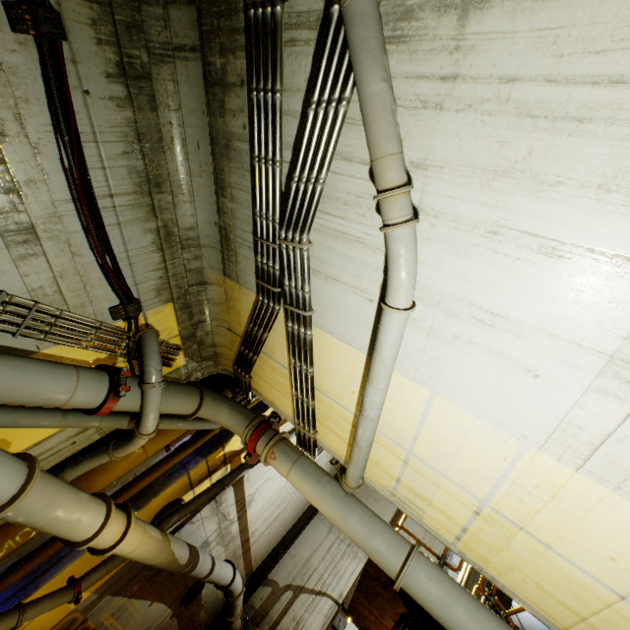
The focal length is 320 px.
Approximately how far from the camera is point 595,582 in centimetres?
290

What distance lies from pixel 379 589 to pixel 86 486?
24.3 feet

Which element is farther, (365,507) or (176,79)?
(365,507)

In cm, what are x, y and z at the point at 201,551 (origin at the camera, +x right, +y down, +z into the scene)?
(-248, 517, 688)

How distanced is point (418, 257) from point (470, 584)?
31.8 ft

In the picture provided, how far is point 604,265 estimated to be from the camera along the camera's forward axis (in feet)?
6.55

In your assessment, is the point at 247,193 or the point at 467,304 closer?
the point at 467,304

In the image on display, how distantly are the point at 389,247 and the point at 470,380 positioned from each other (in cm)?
146

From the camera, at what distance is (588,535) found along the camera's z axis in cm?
277

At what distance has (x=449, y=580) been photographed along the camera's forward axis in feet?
13.0

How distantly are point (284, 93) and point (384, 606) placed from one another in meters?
11.2

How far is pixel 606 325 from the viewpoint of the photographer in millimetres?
2107

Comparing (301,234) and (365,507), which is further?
(365,507)

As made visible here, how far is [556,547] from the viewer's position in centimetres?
302

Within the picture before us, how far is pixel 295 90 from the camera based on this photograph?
2.93 meters

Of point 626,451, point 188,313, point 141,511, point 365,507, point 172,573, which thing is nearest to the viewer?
point 626,451

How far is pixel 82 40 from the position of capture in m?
3.05

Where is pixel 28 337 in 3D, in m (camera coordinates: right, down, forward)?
(-3.31, 0.26, 3.63)

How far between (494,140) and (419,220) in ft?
2.39

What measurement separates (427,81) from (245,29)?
199cm

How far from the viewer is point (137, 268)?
434 centimetres

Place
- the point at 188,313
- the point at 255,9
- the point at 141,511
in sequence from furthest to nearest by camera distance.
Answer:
1. the point at 141,511
2. the point at 188,313
3. the point at 255,9

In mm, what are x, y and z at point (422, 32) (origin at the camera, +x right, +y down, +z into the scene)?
(732, -1917, 2141)
